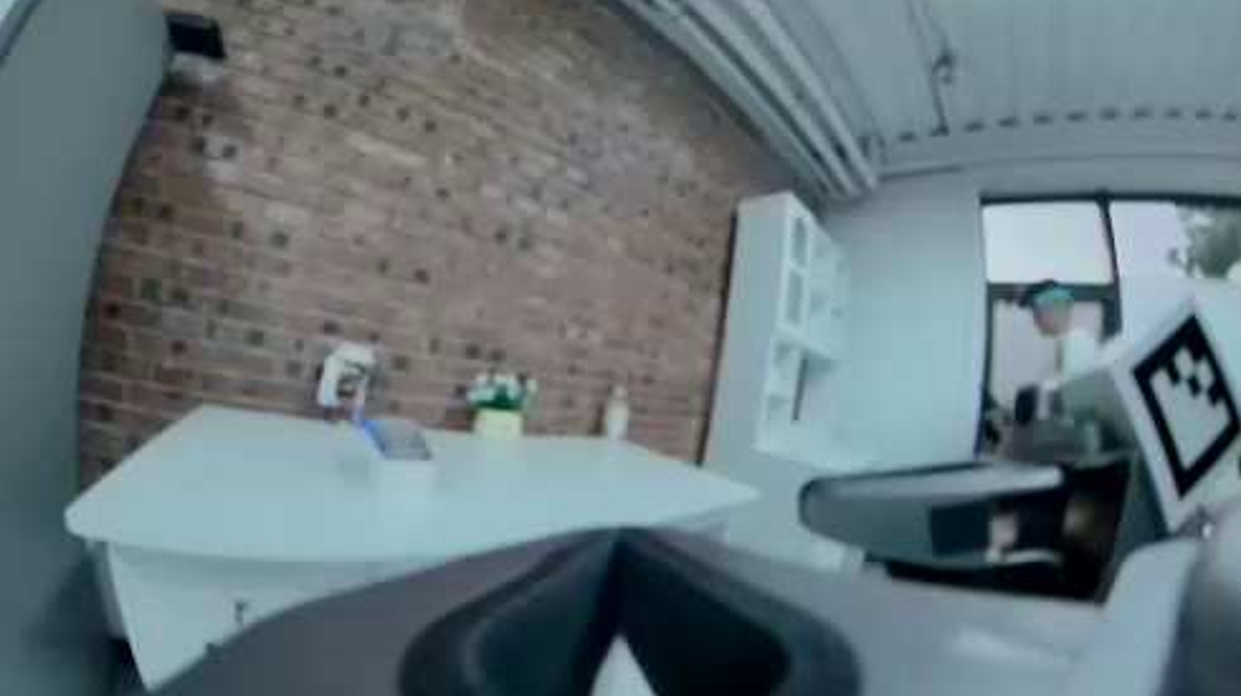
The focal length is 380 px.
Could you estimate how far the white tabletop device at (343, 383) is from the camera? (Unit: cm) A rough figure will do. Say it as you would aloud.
seventy-four centimetres
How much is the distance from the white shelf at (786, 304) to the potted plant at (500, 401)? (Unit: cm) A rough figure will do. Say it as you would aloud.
one hundred thirty-five centimetres
